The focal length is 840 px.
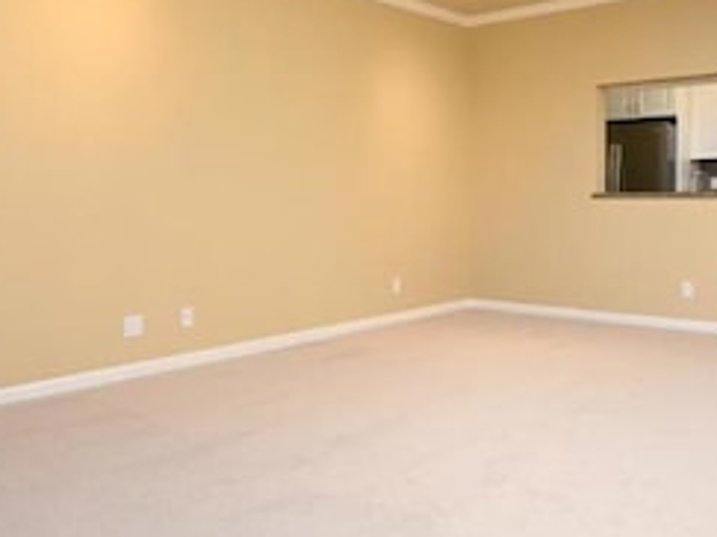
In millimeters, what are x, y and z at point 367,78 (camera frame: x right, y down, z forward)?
(62, -1504, 6536)

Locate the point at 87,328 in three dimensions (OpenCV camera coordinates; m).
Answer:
(-1.52, 0.33, 4.65)

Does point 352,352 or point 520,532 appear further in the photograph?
point 352,352

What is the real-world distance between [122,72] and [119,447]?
7.45ft

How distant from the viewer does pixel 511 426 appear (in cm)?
386

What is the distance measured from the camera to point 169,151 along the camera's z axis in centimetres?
505

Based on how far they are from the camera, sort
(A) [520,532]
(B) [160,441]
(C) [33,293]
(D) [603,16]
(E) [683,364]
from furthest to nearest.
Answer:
(D) [603,16], (E) [683,364], (C) [33,293], (B) [160,441], (A) [520,532]

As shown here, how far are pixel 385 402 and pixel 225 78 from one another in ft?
7.94

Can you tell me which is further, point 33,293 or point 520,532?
point 33,293

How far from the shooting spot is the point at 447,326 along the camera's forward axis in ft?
22.0

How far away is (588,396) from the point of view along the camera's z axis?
14.4 ft

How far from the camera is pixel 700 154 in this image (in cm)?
757

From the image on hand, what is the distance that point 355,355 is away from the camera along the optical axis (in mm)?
5544

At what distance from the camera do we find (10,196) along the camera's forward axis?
4.28 metres

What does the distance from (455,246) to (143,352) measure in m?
3.44

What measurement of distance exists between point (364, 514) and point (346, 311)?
364 centimetres

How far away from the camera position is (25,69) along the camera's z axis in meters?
4.29

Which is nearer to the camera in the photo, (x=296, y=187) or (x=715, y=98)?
(x=296, y=187)

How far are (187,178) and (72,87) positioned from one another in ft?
3.05

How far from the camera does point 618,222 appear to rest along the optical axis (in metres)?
6.79

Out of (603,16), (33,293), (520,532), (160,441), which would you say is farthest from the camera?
(603,16)

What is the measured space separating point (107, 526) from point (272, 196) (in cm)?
333

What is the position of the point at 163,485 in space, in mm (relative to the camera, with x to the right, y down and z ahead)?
(-719, 791, 3101)
